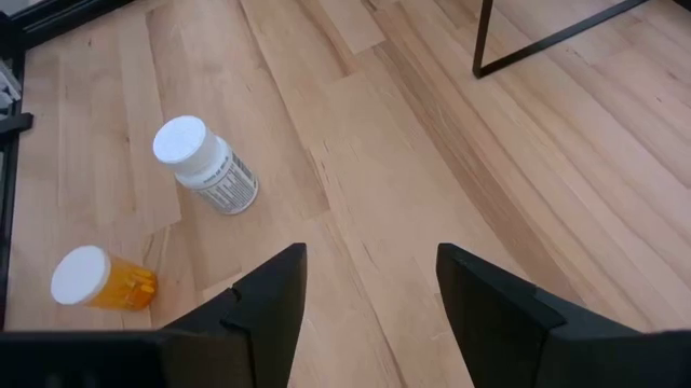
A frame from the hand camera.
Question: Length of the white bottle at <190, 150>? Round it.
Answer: About 0.10 meters

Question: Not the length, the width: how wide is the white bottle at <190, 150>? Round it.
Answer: About 0.05 meters

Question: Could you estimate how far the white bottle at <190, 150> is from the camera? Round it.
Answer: About 0.26 meters

